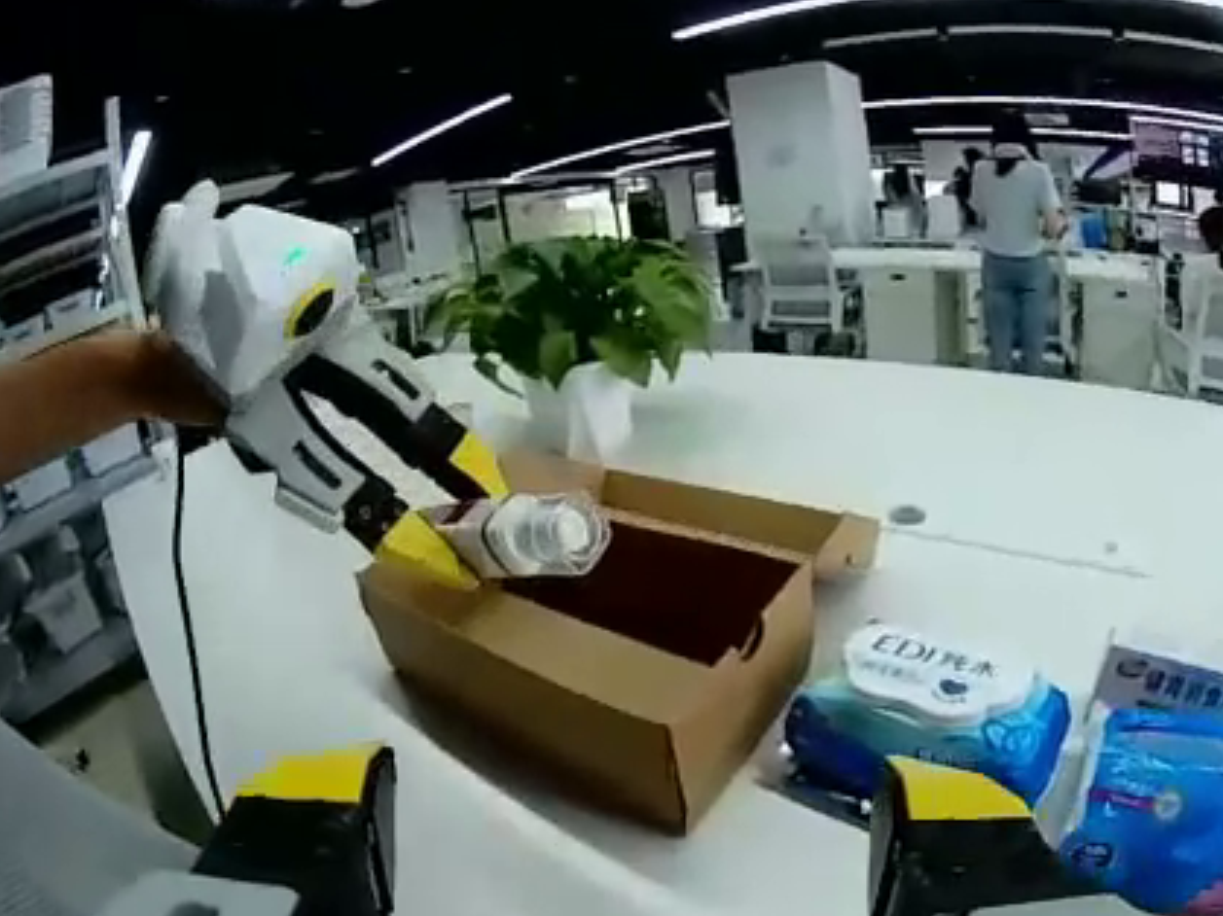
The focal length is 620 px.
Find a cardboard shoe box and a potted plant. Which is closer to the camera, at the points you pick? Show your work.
Cardboard shoe box: pixel (640, 678), depth: about 41.8 cm
Potted plant: pixel (582, 313), depth: about 75.0 cm
Depths: 41.8 < 75.0
Closer to the camera: cardboard shoe box
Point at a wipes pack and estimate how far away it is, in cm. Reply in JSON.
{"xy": [912, 698], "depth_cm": 27.1}
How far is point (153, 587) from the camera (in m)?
0.640
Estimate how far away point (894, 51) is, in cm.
431.6
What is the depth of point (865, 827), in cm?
27.2
